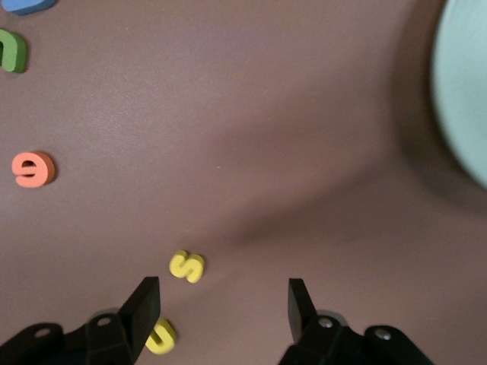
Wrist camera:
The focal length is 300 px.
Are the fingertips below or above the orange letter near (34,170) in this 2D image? The fingertips appear below the orange letter near (34,170) in the 2D image.
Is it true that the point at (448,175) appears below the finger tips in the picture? No.
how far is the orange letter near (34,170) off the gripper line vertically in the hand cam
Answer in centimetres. Seen from the wrist camera, the orange letter near (34,170) sits off the gripper axis vertically, at 6.3 centimeters up.
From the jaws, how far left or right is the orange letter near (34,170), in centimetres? The side offset from the fingertips to the orange letter near (34,170) works out to 13.9 centimeters left.
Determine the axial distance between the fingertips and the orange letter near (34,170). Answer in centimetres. Along where the gripper points, the separation between its tips and the orange letter near (34,170) is 5.3 centimeters.
